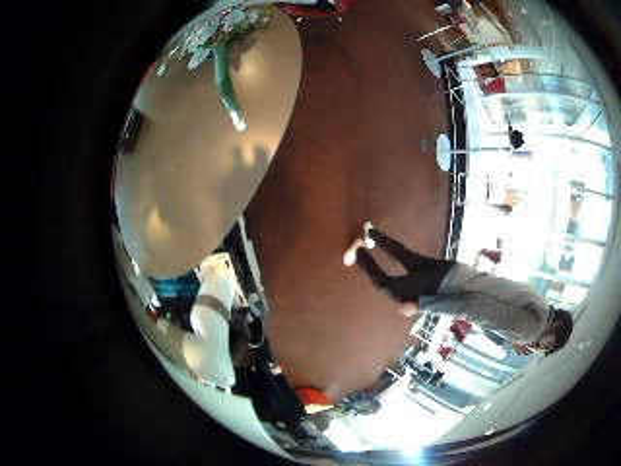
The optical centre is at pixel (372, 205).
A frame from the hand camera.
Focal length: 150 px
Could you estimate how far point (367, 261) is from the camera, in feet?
It's roughly 3.7ft from the lens.
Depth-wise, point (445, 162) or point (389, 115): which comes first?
Point (389, 115) sits closer.
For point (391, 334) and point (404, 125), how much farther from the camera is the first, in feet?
by 1.7ft
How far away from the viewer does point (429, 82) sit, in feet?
The camera is 6.2ft from point (429, 82).
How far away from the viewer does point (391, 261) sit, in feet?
5.8ft.
